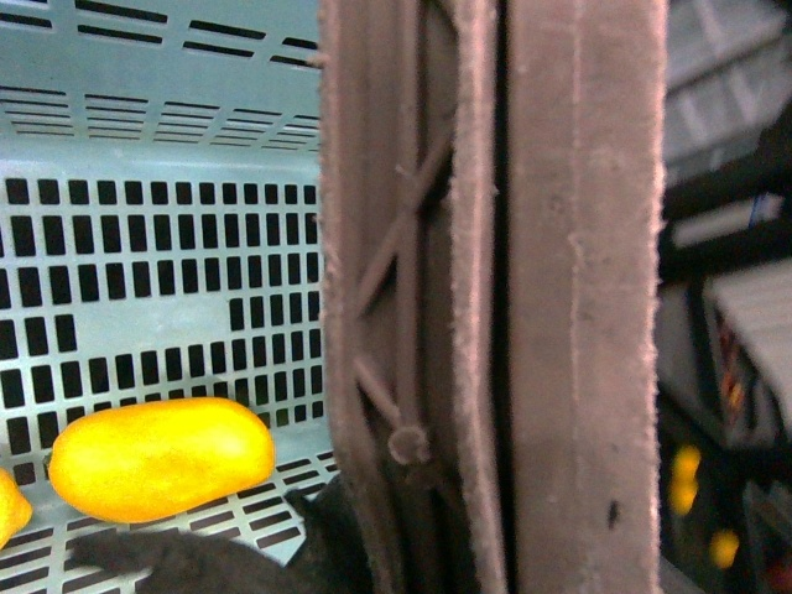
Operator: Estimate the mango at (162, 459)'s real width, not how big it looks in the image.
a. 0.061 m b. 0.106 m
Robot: a. 0.061 m
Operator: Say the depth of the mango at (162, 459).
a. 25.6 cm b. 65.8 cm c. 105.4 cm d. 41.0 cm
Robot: a. 25.6 cm
